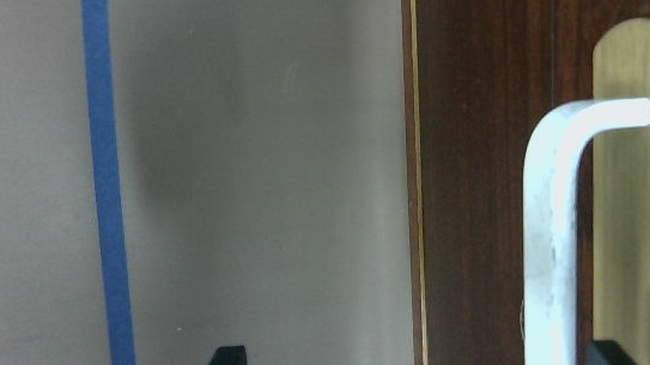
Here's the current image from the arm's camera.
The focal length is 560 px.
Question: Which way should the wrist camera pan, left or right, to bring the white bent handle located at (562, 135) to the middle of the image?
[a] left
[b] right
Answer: b

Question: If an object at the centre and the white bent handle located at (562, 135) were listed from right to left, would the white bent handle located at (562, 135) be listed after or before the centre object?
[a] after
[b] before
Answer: b

